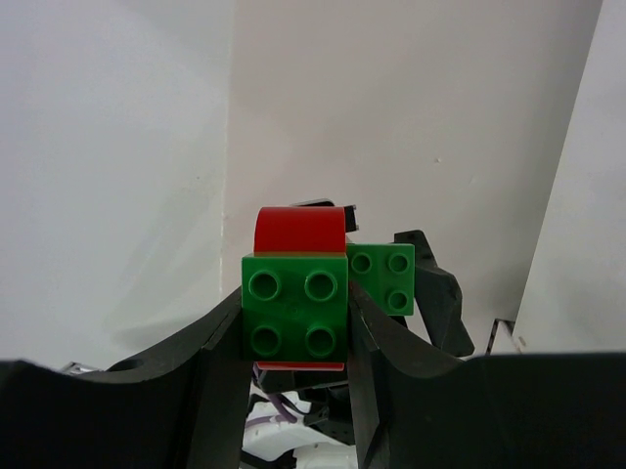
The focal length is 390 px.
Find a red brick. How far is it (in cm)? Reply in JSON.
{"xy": [298, 230], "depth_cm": 13.2}
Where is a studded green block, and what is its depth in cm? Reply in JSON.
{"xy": [294, 311], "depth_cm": 11.7}
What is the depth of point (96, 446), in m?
0.045
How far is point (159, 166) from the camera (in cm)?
78.8
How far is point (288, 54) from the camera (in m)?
0.659
